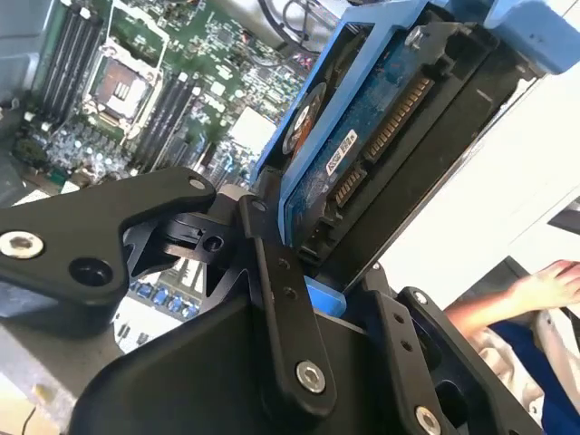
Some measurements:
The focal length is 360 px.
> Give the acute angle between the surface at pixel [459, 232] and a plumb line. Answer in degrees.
90 deg
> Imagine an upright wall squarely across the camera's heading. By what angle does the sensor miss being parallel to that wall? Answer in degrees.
56 deg
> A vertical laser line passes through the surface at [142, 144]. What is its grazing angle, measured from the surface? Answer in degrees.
83 deg
